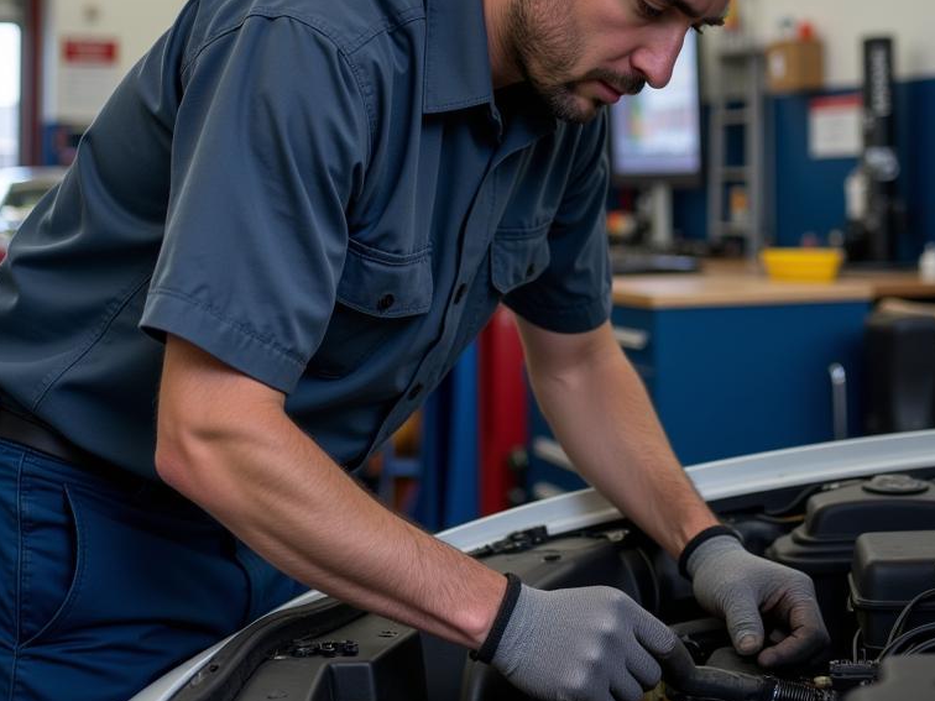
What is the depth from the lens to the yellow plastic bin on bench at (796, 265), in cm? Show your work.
Opposite edges: (760, 264), (842, 264)
Real size across the view: about 22.5 cm
Size in pixels = 842 - 760 = 82 px
Focal length: about 1450 px
Depth = focal length * real size / size in pixels = 1450 * 22.5 / 82 = 397.9 cm
